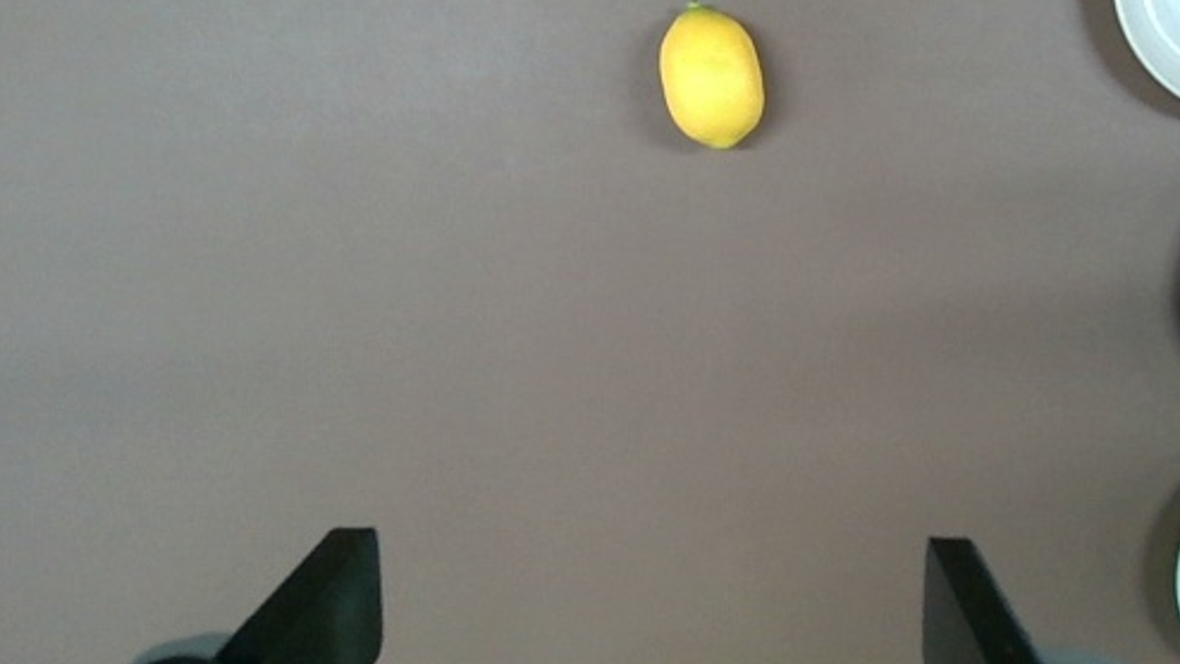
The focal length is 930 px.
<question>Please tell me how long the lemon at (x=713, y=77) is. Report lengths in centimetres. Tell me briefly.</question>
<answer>My estimate is 8.5 cm.</answer>
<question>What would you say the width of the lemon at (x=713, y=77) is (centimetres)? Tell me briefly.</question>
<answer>Around 6.0 cm across.</answer>
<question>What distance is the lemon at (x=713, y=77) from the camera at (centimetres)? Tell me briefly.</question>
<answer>Maybe 55.9 cm.</answer>
